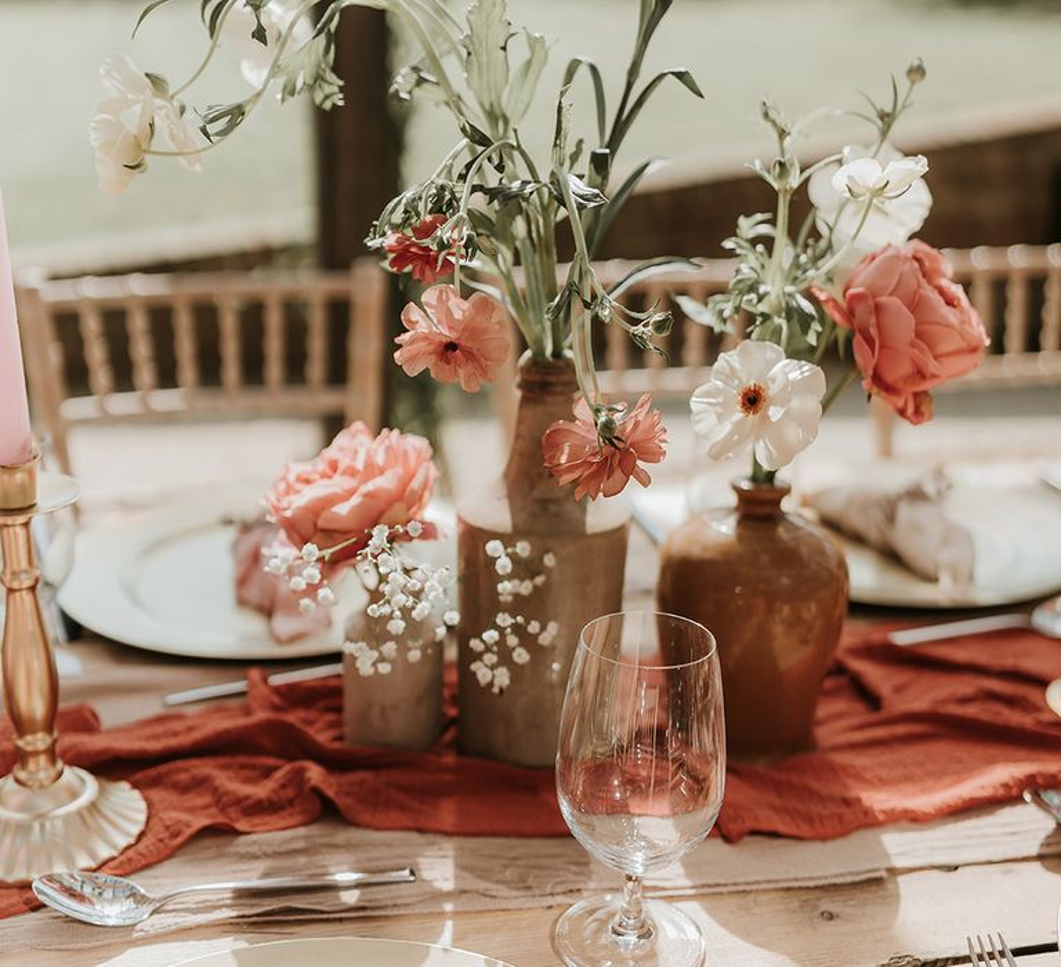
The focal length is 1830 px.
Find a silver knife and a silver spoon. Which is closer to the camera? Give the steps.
Silver knife: at (242, 684), depth ≈ 120.1 cm
Silver spoon: at (141, 905), depth ≈ 97.0 cm
Depths: 97.0 < 120.1
Closer: silver spoon
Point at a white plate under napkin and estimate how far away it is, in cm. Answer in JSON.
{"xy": [187, 583], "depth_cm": 132.7}
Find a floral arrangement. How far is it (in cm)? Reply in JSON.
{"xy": [835, 297], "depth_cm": 106.4}
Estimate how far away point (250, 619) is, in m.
1.272
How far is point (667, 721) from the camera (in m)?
0.914
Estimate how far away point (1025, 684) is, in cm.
122.4
